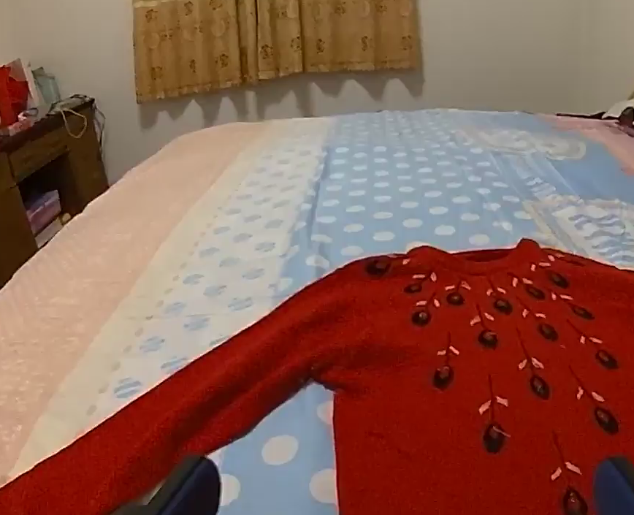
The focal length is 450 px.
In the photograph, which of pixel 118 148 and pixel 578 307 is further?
pixel 118 148

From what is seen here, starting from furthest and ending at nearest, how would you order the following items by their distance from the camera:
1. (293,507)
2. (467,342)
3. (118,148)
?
(118,148)
(467,342)
(293,507)

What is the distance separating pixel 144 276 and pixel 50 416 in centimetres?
27.6

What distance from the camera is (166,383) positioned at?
413 mm

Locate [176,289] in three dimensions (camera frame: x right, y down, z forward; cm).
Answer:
(-19.1, 3.8, 58.3)

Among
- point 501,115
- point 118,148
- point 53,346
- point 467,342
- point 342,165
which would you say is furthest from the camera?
point 118,148

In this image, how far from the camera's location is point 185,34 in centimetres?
212.5

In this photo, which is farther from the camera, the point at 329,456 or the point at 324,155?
the point at 324,155

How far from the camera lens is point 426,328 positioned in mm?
439

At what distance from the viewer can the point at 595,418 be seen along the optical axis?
294 millimetres

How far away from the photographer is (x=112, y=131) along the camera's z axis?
245.6 centimetres

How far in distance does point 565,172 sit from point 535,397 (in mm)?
684

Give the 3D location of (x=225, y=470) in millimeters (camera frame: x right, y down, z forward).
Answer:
(-79, 165, 323)

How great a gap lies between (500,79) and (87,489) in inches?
97.84

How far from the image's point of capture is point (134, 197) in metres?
0.970

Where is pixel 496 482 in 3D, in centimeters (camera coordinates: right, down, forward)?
(12.5, 16.0, 26.9)

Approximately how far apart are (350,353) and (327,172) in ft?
1.951

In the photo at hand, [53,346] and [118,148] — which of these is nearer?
[53,346]

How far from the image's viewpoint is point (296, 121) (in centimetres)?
149.6

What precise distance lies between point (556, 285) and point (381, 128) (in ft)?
3.083

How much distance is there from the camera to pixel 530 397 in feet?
1.087

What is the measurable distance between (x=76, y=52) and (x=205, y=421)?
107.01 inches

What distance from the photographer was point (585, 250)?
1.808ft
